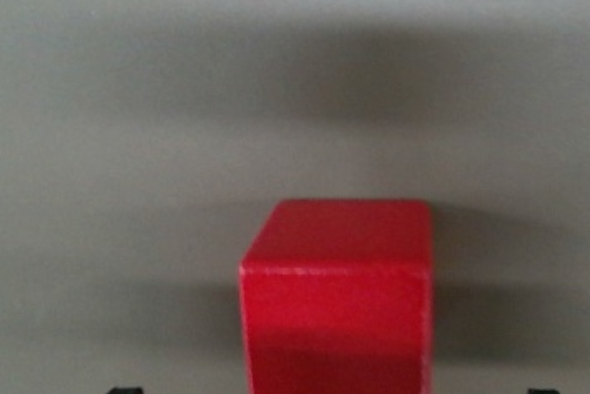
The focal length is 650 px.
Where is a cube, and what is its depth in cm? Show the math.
Position in the image: (336, 270)
Endpoints: (241, 313), (431, 313)
Size in the image = 431 − 241 = 190 px
Physical size ≈ 4.8 cm
Distance = focal length × physical size / size in the image = 650 × 4.8 / 190 = 16.4 cm
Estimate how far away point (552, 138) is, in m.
0.20
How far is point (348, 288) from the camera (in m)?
0.16
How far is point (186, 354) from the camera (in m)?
0.22
